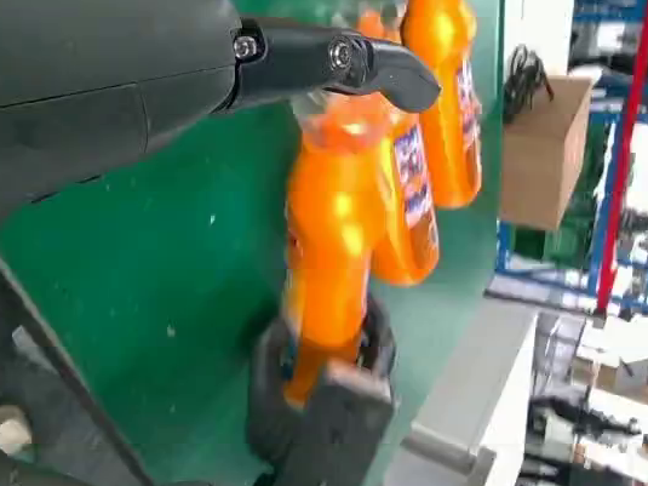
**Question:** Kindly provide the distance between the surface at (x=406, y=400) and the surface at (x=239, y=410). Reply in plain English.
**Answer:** The direct distance between the surface at (x=406, y=400) and the surface at (x=239, y=410) works out to 0.440 m.

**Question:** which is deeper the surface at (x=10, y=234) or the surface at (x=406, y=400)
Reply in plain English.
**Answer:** Of the surface at (x=10, y=234) and the surface at (x=406, y=400), the one sitting further away is the surface at (x=406, y=400).

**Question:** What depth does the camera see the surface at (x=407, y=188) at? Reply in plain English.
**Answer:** As far as I can tell, the surface at (x=407, y=188) is 0.527 m from the camera.

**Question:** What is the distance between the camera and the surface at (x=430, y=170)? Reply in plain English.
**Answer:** The depth of the surface at (x=430, y=170) is 0.658 m.

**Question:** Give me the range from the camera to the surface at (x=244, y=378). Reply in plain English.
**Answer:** The camera is separated from the surface at (x=244, y=378) by 0.474 m.

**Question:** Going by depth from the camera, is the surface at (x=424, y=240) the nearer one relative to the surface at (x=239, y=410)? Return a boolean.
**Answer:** False

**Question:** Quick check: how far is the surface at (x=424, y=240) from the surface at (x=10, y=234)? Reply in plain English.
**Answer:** The segment joining the surface at (x=424, y=240) and the surface at (x=10, y=234) has a length of 0.413 m.

